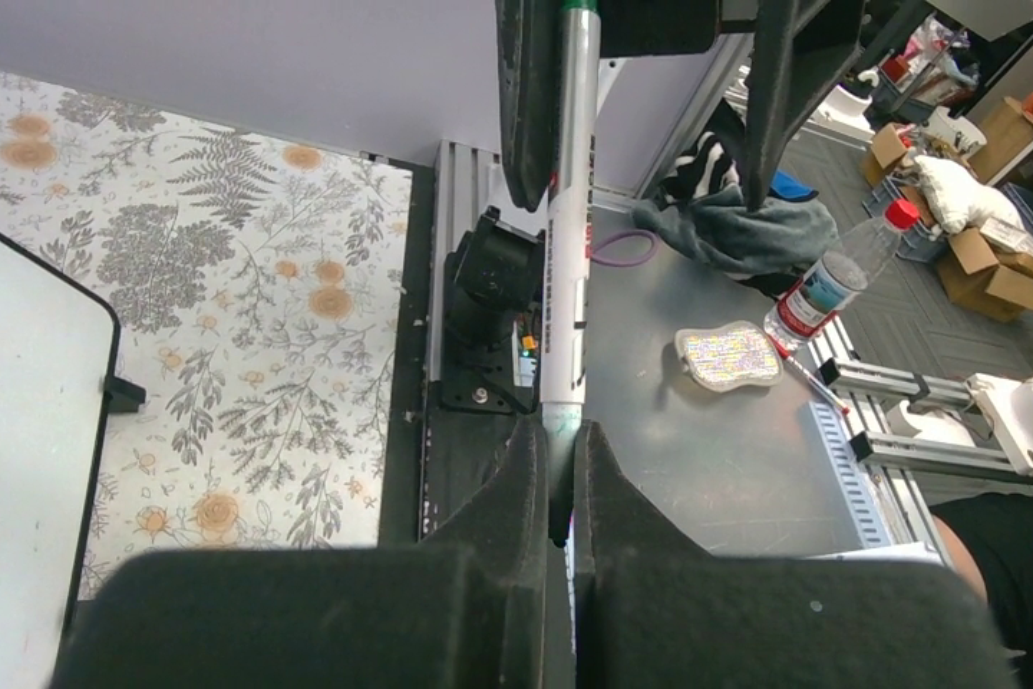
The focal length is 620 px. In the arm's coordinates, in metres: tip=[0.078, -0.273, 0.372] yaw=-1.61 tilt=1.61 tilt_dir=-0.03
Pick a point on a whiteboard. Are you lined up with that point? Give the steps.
Whiteboard: at (42, 329)
Spot straight below the gripper: (566, 428)
Offset right in the picture ≈ -0.270 m
Offset up in the picture ≈ 0.195 m
Picture right, in the arm's axes = (cos(yaw), sin(yaw)) = (cos(-1.61), sin(-1.61)) = (-0.039, -0.999)
Picture up, in the arm's axes = (-sin(yaw), cos(yaw)) = (0.999, -0.039)
Move = offset right * picture right + offset up * picture up = -0.270 * (-0.039, -0.999) + 0.195 * (0.999, -0.039) = (0.205, 0.262) m
New position = tip + move = (0.078, -0.273) + (0.205, 0.262) = (0.283, -0.011) m
Distance to move = sqrt(0.205^2 + 0.262^2) = 0.333 m
Lined up (within 0.02 m)? 0.333 >= 0.02, so no
